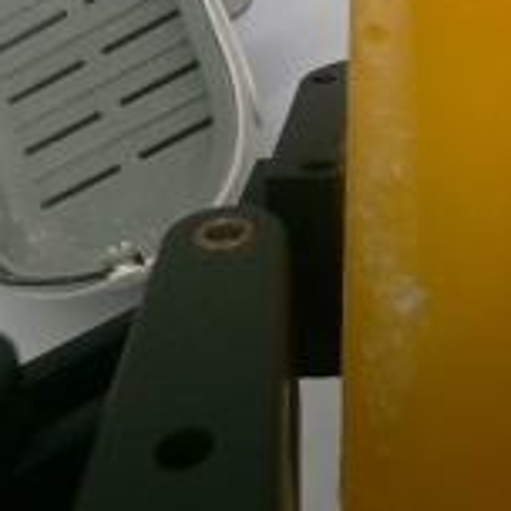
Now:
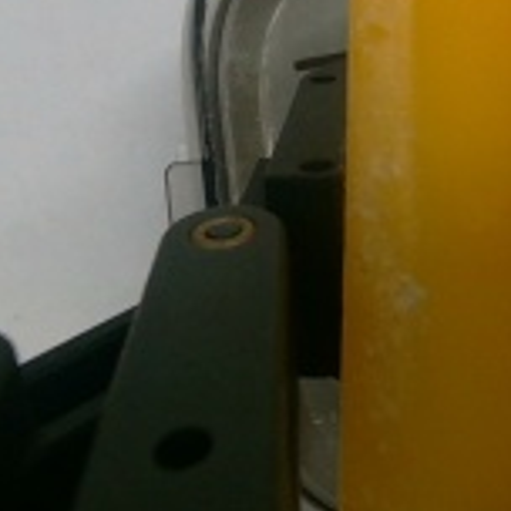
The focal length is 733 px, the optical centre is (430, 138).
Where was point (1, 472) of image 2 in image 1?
on the gripper
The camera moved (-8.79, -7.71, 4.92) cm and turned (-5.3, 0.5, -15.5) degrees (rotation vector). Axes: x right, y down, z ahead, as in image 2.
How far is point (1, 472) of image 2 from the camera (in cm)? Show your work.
In image 1: it moves with the camera, so can't triangulate
Depth ≈ 5.9 cm
